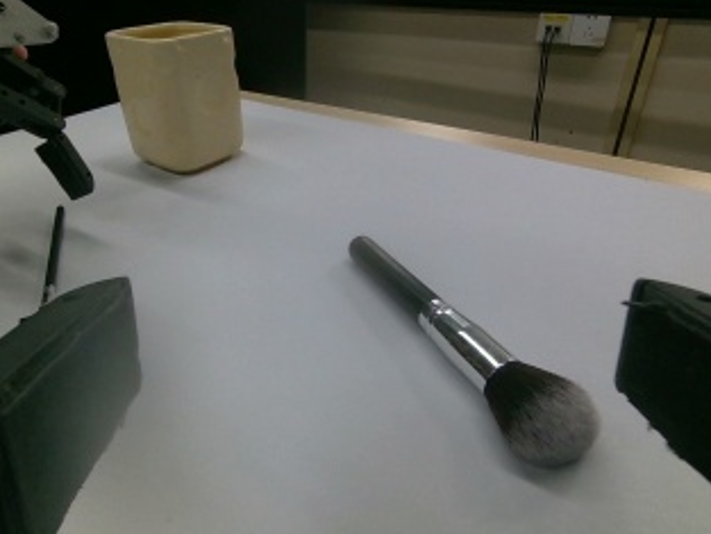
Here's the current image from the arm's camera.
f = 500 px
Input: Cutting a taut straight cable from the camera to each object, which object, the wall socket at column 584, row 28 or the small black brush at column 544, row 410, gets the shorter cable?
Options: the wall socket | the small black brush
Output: the small black brush
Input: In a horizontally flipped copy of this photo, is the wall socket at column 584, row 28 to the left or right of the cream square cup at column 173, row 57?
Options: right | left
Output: left
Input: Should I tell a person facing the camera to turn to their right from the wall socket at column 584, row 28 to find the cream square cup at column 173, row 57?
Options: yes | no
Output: yes
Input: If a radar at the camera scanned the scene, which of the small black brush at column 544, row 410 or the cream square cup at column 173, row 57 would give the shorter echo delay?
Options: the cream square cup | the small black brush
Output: the small black brush
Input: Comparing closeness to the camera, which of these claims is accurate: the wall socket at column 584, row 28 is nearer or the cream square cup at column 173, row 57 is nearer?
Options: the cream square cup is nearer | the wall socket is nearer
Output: the cream square cup is nearer
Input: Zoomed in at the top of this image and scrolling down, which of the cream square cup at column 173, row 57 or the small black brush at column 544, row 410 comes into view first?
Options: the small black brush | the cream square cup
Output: the cream square cup
